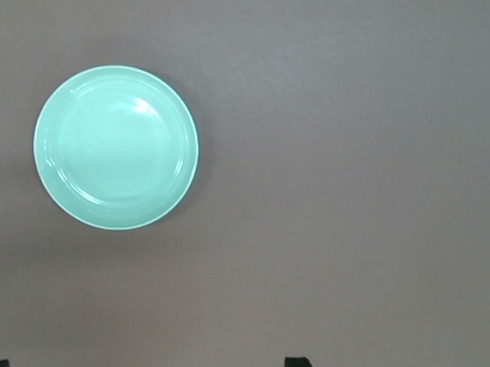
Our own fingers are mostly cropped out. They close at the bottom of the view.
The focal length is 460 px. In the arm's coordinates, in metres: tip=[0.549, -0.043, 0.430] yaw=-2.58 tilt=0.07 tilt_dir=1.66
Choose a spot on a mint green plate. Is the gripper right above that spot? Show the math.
Mint green plate: at (116, 133)
Going straight down, the gripper lands at: (177, 185)
Error right in the picture ≈ -0.075 m
Error up in the picture ≈ 0.065 m
Picture right, in the arm's axes = (cos(yaw), sin(yaw)) = (cos(-2.58), sin(-2.58)) = (-0.846, -0.533)
Picture up, in the arm's axes = (-sin(yaw), cos(yaw)) = (0.533, -0.846)
Move = error right × picture right + error up × picture up = -0.075 × (-0.846, -0.533) + 0.065 × (0.533, -0.846) = (0.098, -0.015) m
Target = tip + move = (0.549, -0.043) + (0.098, -0.015) = (0.647, -0.058) m
Distance to move = √(0.098² + (-0.015)²) = 0.099 m
Lined up (within 0.02 m)? 0.099 ≥ 0.02, so no
